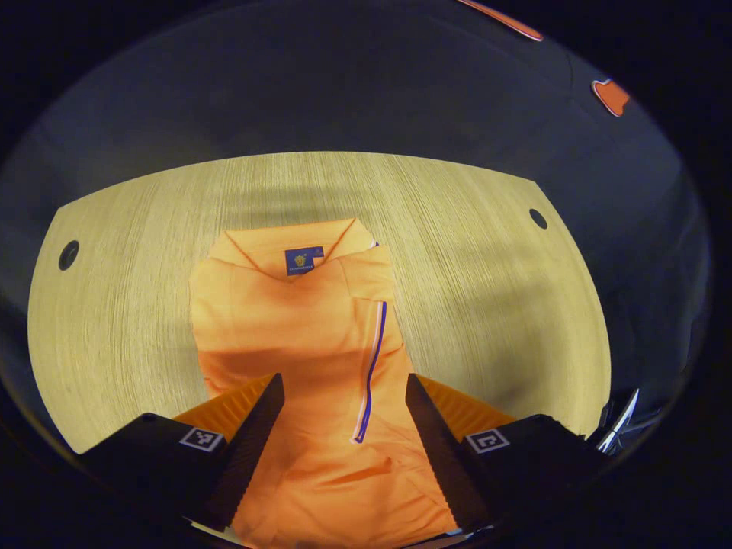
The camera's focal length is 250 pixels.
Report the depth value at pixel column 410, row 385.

142 mm.

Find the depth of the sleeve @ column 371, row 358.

204 mm.

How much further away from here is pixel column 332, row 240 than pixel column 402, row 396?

58 mm.

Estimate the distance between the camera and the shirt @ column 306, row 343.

198 mm.

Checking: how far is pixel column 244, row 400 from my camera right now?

102 mm.

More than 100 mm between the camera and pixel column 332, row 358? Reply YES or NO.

YES.

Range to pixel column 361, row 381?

193 mm.

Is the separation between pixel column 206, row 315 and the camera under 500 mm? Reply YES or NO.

YES.

